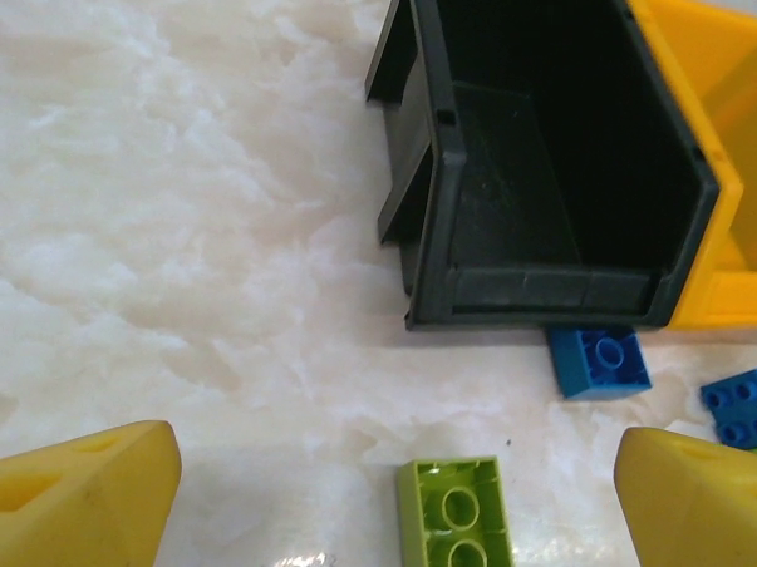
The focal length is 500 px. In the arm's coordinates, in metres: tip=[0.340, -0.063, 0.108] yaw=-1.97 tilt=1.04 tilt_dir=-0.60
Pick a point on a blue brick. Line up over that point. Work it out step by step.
Blue brick: pixel (755, 404)
Where the gripper would land: (310, 504)
Gap right in the picture ≈ 0.190 m
Gap up in the picture ≈ 0.043 m
Picture right, in the arm's axes = (cos(yaw), sin(yaw)) = (cos(-1.97), sin(-1.97)) = (-0.389, -0.921)
Picture up, in the arm's axes = (-sin(yaw), cos(yaw)) = (0.921, -0.389)
Move = gap right × picture right + gap up × picture up = 0.190 × (-0.389, -0.921) + 0.043 × (0.921, -0.389) = (-0.034, -0.192) m
Goal = tip + move = (0.340, -0.063) + (-0.034, -0.192) = (0.306, -0.255) m
Distance to move = √((-0.034)² + (-0.192)²) = 0.195 m
Lined up already (within 0.02 m)? 0.195 ≥ 0.02, so no
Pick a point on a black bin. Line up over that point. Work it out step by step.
Black bin: pixel (554, 196)
Where the gripper would land: (310, 504)
Gap right in the picture ≈ 0.121 m
Gap up in the picture ≈ 0.159 m
Picture right, in the arm's axes = (cos(yaw), sin(yaw)) = (cos(-1.97), sin(-1.97)) = (-0.389, -0.921)
Picture up, in the arm's axes = (-sin(yaw), cos(yaw)) = (0.921, -0.389)
Move = gap right × picture right + gap up × picture up = 0.121 × (-0.389, -0.921) + 0.159 × (0.921, -0.389) = (0.099, -0.173) m
Goal = tip + move = (0.340, -0.063) + (0.099, -0.173) = (0.439, -0.236) m
Distance to move = √(0.099² + (-0.173)²) = 0.199 m
Lined up already (within 0.02 m)? 0.199 ≥ 0.02, so no
